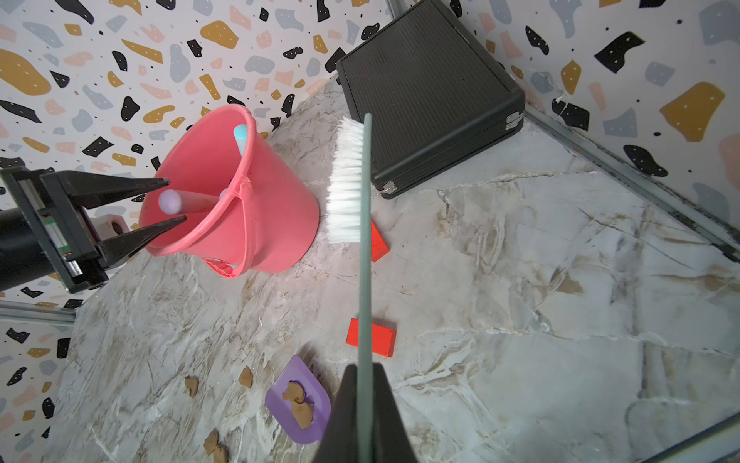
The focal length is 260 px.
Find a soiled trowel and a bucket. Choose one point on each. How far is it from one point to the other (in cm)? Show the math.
Soiled trowel: pixel (280, 409), depth ≈ 33.4 cm
Bucket: pixel (271, 209), depth ≈ 33.9 cm
Offset in the image plane ≈ 24.0 cm
Depth offset = 33.9 − 33.4 = 0.5 cm
Total distance = √(offset in the image plane² + depth offset²) = √(24.0² + 0.5²) = 24.0 cm
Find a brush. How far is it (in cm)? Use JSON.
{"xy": [346, 180], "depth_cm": 12.3}
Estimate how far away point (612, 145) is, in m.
0.324
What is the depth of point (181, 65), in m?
0.513
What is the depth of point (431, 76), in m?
0.373
